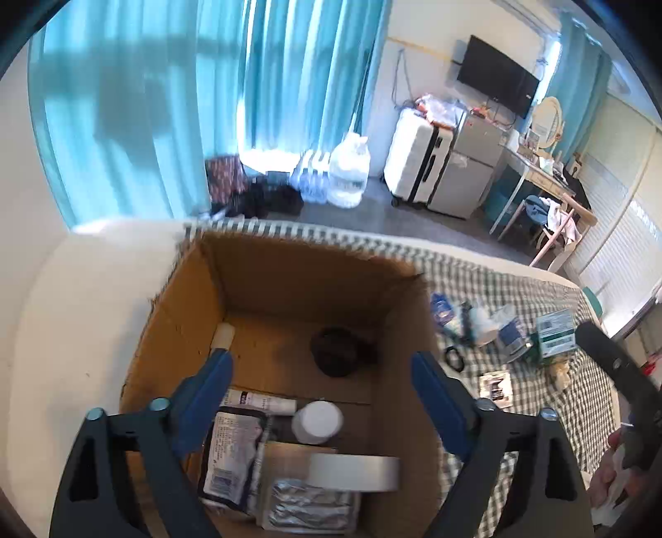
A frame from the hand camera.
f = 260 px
<question>Estimate depth: the point at (371, 212). In cm, please.</question>
<answer>~160.7 centimetres.</answer>
<question>Estimate depth: the white tube at (223, 334). In cm, please.</question>
<answer>~29.1 centimetres.</answer>
<question>Estimate depth: the white-capped bottle at (317, 421). In cm, please.</question>
<answer>~18.2 centimetres.</answer>
<question>Estimate depth: the printed pouch at (232, 459). In cm, please.</question>
<answer>~19.8 centimetres.</answer>
<question>Estimate depth: the dark round holder at (334, 352). In cm, please.</question>
<answer>~28.5 centimetres.</answer>
<question>Estimate depth: the tape roll at (354, 472). In cm, please.</question>
<answer>~14.7 centimetres.</answer>
<question>How much distance separates the camera from the point at (270, 193), in cm?</question>
<answer>~142.6 centimetres.</answer>
<question>farther from camera: the point at (404, 284) than the point at (257, 123)?</question>
<answer>No.</answer>
